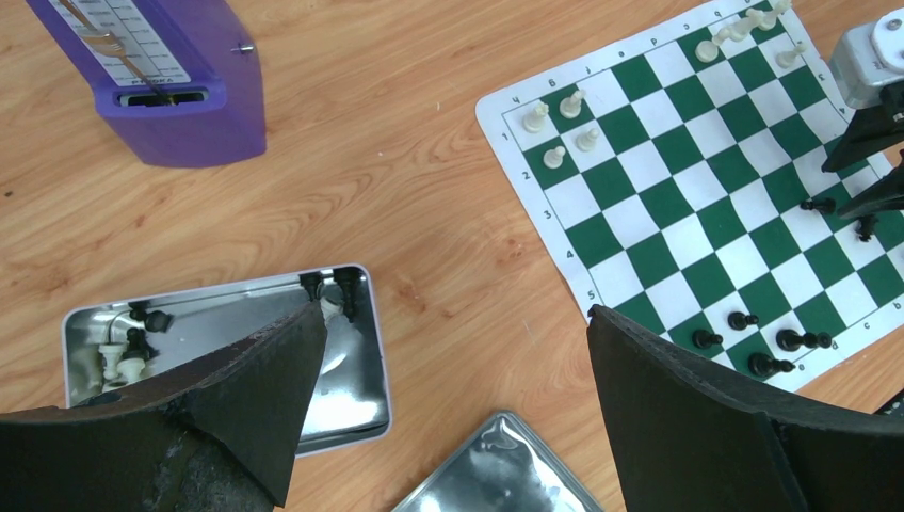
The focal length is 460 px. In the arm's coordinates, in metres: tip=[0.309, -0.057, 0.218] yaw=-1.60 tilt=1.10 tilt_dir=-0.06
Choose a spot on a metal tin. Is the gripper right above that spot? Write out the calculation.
Metal tin: pixel (503, 475)
Spot straight below the gripper: (436, 340)
Error right in the image ≈ 0.052 m
Error up in the image ≈ -0.098 m
Image right, in the arm's axes = (cos(yaw), sin(yaw)) = (cos(-1.60), sin(-1.60)) = (-0.029, -1.000)
Image up, in the arm's axes = (-sin(yaw), cos(yaw)) = (1.000, -0.029)
Move = error right · image right + error up · image up = 0.052 · (-0.029, -1.000) + (-0.098) · (1.000, -0.029) = (-0.100, -0.049) m
Goal = tip + move = (0.309, -0.057) + (-0.100, -0.049) = (0.209, -0.106) m
Distance to move = √((-0.100)² + (-0.049)²) = 0.111 m
Lined up (within 0.02 m)? 0.111 ≥ 0.02, so no
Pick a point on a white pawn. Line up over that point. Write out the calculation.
White pawn: pixel (535, 120)
Spot straight below the gripper: (436, 340)
Error right in the image ≈ 0.078 m
Error up in the image ≈ 0.181 m
Image right, in the arm's axes = (cos(yaw), sin(yaw)) = (cos(-1.60), sin(-1.60)) = (-0.029, -1.000)
Image up, in the arm's axes = (-sin(yaw), cos(yaw)) = (1.000, -0.029)
Move = error right · image right + error up · image up = 0.078 · (-0.029, -1.000) + 0.181 · (1.000, -0.029) = (0.179, -0.083) m
Goal = tip + move = (0.309, -0.057) + (0.179, -0.083) = (0.488, -0.140) m
Distance to move = √(0.179² + (-0.083)²) = 0.197 m
Lined up already (within 0.02 m)? 0.197 ≥ 0.02, so no
